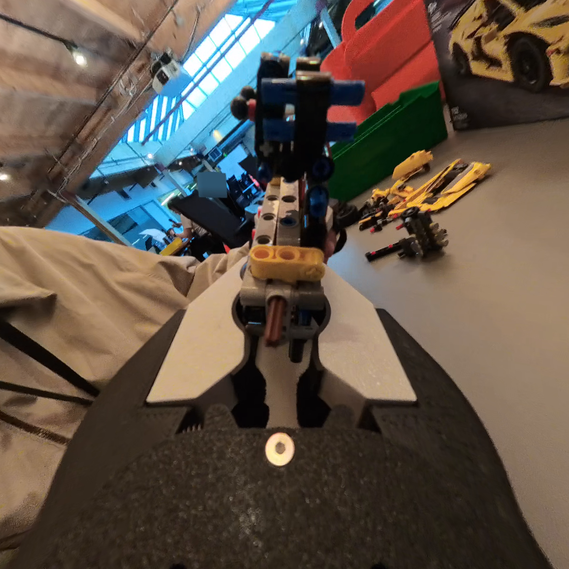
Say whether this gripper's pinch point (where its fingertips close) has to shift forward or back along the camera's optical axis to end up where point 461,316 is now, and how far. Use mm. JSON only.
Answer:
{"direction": "forward", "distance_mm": 54}

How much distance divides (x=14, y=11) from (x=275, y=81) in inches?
179.66

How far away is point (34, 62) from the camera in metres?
2.986

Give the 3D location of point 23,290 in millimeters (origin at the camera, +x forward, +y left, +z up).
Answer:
(273, 299, -7)

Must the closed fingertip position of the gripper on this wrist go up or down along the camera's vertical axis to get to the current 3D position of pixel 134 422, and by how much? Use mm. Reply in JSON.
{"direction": "down", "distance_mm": 49}

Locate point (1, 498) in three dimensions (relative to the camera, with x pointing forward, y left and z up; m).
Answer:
(0.209, 0.248, -0.188)

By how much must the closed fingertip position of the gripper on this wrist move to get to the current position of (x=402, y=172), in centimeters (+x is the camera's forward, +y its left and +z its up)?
(29.7, -22.2, 19.5)

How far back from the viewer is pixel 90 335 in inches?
11.89

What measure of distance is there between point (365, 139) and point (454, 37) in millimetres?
178

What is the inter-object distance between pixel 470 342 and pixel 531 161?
26.9 cm

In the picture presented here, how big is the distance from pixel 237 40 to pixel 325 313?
23.132 ft

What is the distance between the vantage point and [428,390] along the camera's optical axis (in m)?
0.065

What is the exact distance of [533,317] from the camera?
0.565 ft

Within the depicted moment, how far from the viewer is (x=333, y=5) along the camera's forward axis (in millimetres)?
4846

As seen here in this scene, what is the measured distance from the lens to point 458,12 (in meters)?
0.351

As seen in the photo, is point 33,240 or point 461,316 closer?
point 461,316

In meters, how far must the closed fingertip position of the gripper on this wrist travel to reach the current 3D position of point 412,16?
0.783

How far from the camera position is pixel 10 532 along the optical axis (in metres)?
0.208

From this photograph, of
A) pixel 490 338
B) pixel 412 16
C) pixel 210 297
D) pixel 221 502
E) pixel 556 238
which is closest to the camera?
pixel 221 502

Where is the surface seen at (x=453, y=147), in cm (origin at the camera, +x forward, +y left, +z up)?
(44.5, -31.5, 25.6)

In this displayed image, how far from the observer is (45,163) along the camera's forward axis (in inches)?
168.98

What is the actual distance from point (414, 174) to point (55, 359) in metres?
0.614

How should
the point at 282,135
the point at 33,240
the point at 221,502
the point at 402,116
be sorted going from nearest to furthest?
the point at 221,502
the point at 282,135
the point at 33,240
the point at 402,116

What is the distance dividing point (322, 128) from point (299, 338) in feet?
0.258

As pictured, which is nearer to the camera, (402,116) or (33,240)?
(33,240)

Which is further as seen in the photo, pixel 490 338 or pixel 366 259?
pixel 366 259

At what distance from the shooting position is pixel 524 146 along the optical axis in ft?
1.051
